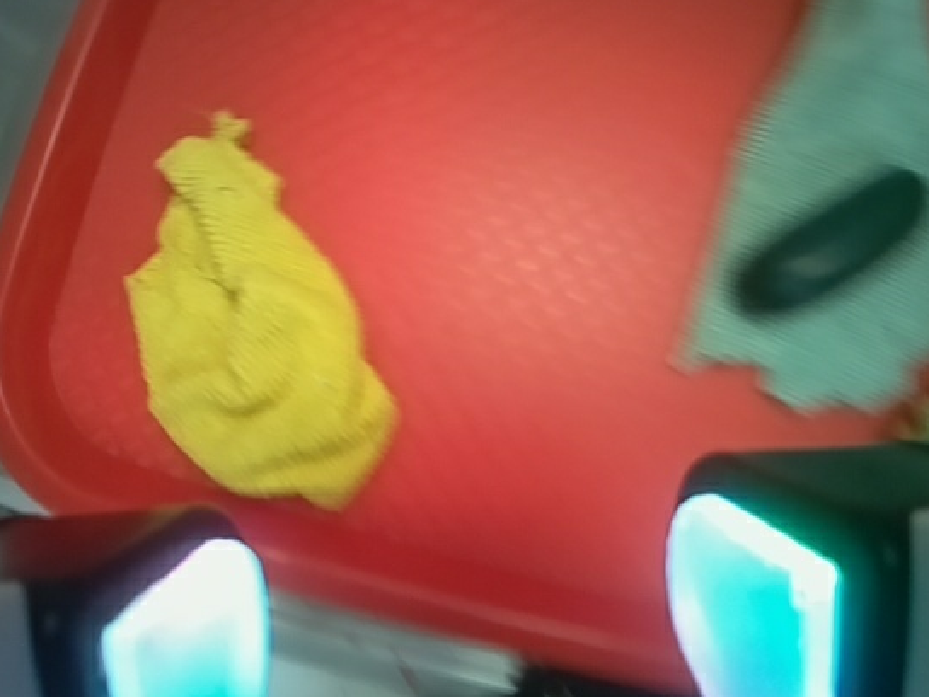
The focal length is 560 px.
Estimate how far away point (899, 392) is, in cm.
17.4
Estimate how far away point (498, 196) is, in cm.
17.9
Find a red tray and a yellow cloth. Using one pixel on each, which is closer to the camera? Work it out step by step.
Red tray: pixel (498, 111), depth ≈ 18.2 cm
Yellow cloth: pixel (265, 391), depth ≈ 13.8 cm
Depths: 13.8 < 18.2
Closer: yellow cloth
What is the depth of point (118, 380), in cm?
16.9
